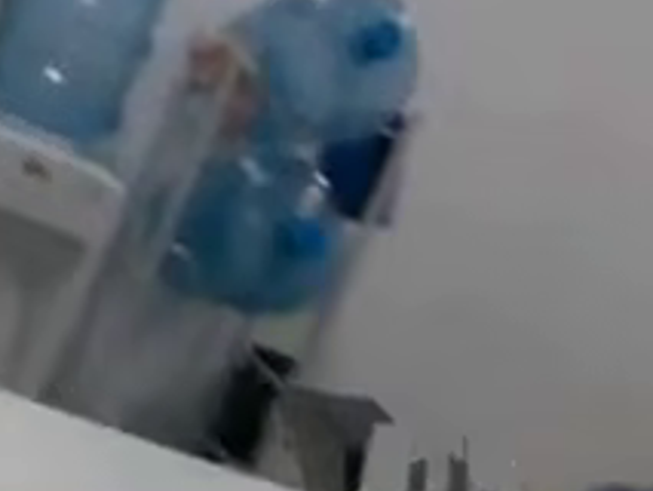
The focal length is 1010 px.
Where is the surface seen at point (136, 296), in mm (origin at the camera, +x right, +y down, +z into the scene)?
(-383, 103, 2017)

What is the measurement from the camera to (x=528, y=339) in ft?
7.980

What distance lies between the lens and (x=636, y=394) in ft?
8.478

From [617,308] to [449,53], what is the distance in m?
0.735

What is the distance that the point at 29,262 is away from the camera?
1533 mm

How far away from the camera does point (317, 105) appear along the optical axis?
166.3 centimetres

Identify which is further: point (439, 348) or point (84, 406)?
point (439, 348)

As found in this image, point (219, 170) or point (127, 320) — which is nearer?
point (219, 170)

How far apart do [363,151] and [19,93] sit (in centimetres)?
60.0

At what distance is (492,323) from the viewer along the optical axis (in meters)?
2.386

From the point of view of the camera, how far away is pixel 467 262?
2323mm

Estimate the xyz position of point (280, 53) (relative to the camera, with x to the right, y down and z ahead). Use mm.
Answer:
(-78, -312, 1660)

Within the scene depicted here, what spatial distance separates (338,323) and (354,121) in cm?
66.7

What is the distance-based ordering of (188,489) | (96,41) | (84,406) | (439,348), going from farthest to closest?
(439,348) > (84,406) > (96,41) > (188,489)

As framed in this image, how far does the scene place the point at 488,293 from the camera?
93.00 inches

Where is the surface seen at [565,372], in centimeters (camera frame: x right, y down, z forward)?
(51.7, 28.2, 249.5)

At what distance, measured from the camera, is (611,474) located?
8.595 feet

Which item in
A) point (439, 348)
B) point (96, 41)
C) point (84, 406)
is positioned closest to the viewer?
point (96, 41)

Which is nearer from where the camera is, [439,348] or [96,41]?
[96,41]

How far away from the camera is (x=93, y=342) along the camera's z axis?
199.7 cm

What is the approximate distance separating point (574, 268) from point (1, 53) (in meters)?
1.419

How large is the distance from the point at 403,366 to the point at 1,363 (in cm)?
101.2

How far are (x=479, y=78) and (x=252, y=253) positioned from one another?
80.8 cm
